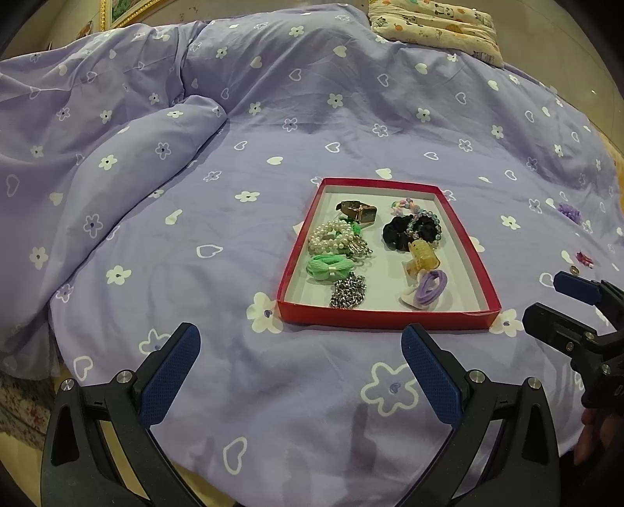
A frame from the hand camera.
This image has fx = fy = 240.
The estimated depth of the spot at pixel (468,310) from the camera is 20cm.
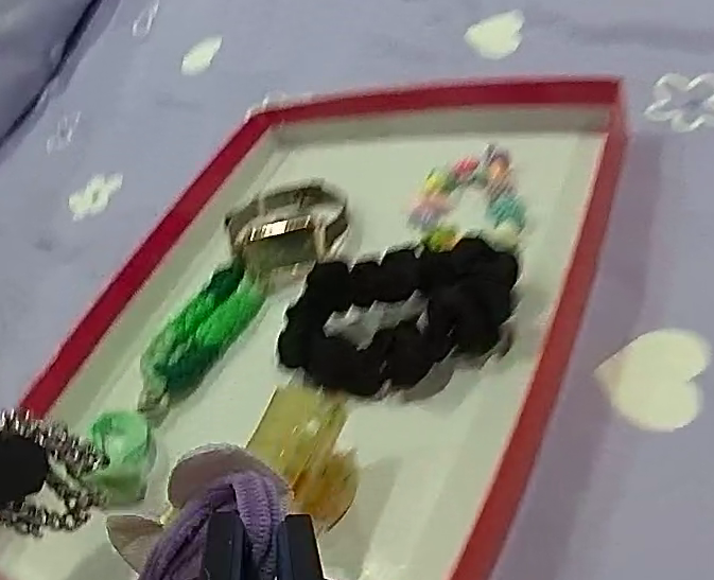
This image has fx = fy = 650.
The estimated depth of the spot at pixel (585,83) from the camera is 27cm.
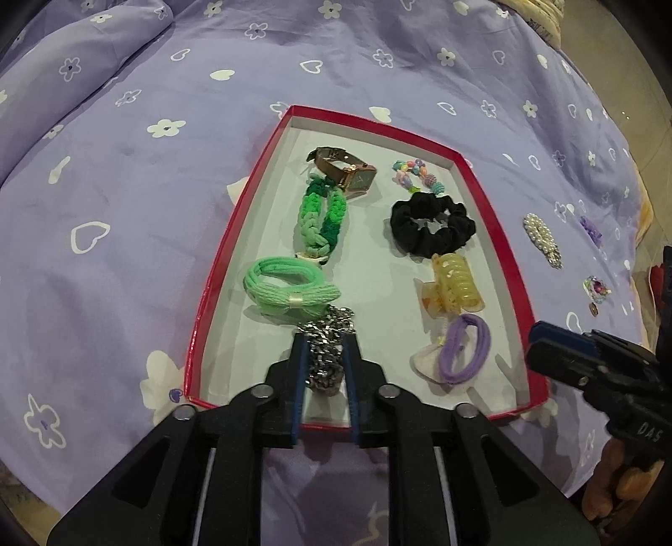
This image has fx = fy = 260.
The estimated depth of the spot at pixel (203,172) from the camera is 19cm.
